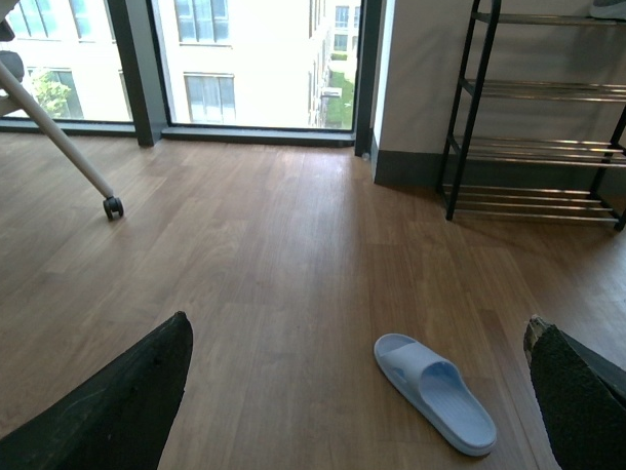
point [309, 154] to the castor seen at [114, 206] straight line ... 741 mm
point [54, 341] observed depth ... 756 mm
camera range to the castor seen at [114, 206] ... 1163 mm
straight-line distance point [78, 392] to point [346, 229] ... 1047 mm
